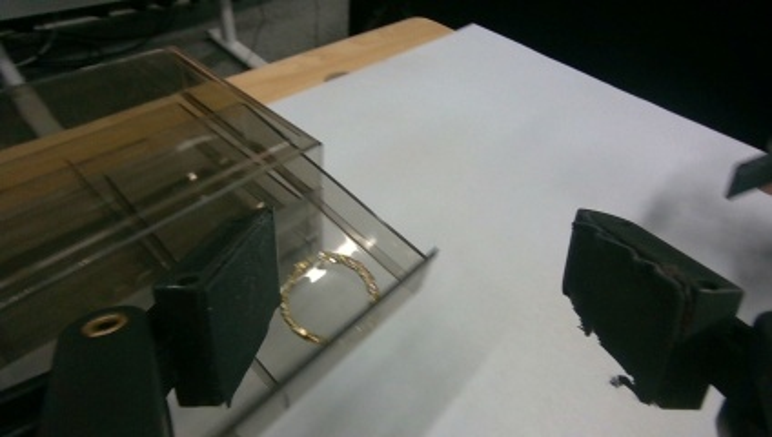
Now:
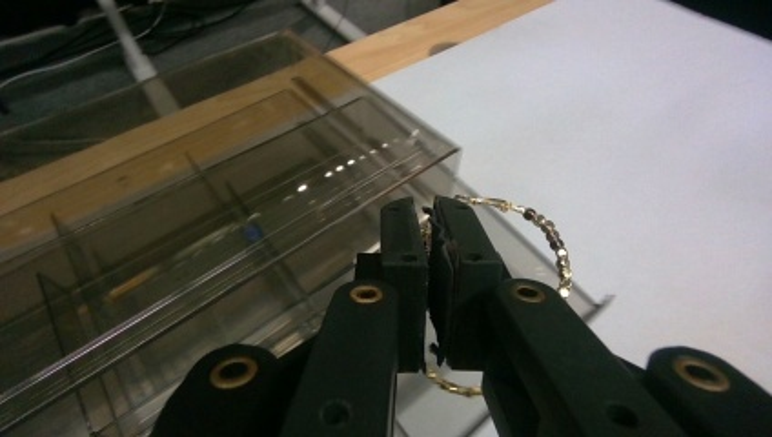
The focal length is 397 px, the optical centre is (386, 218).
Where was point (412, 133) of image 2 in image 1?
[285, 134]
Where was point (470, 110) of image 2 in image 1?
[358, 128]
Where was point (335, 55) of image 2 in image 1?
[237, 80]
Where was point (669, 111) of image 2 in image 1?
[521, 129]
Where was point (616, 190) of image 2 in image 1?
[479, 191]
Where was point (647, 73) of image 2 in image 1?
[505, 99]
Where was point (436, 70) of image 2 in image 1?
[328, 94]
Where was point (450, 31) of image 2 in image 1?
[343, 63]
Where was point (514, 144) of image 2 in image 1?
[395, 156]
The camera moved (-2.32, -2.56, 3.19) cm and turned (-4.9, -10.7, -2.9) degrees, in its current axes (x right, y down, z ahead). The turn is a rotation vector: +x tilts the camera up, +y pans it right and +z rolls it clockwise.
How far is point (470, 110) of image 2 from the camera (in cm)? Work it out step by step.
Same point in image 1: (358, 128)
Lens distortion: small
With the camera's turn undone = (358, 128) rotated by (4.9, 10.7, 2.9) degrees = (438, 91)
Shift in x = 438 - 470 = -32 px
Pixels from centre = 438 - 386 = 52 px
Depth = (focal length * move right - pixels from centre * move ahead) / shift = (397 * (-2.32) - 52 * 3.19) / (-32) = (-921.04 - 165.88) / (-32) = -1086.92 / (-32) = 34.0 cm
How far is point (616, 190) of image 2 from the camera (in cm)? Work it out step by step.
Same point in image 1: (479, 191)
Lens distortion: small
With the camera's turn undone = (479, 191) rotated by (4.9, 10.7, 2.9) degrees = (565, 161)
Shift in x = 565 - 616 = -51 px
Pixels from centre = 565 - 386 = 179 px
Depth = (focal length * move right - pixels from centre * move ahead) / shift = (397 * (-2.32) - 179 * 3.19) / (-51) = (-921.04 - 571.01) / (-51) = -1492.05 / (-51) = 29.3 cm
